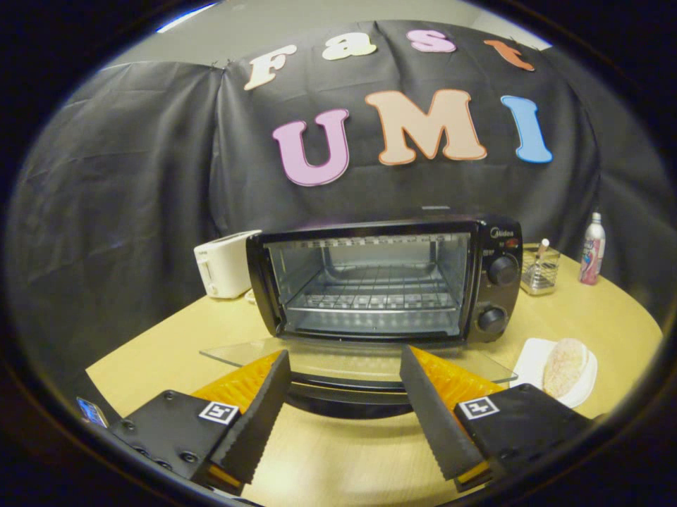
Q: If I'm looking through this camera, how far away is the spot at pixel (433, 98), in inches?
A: approximately 21.2 inches
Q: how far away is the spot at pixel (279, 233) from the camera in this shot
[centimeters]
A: approximately 26.2 centimeters
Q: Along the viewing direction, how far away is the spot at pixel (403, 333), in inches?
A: approximately 10.7 inches
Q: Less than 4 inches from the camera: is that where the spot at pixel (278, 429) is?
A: no
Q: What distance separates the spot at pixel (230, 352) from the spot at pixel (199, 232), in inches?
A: approximately 28.0 inches
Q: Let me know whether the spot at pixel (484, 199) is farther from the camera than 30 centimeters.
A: yes
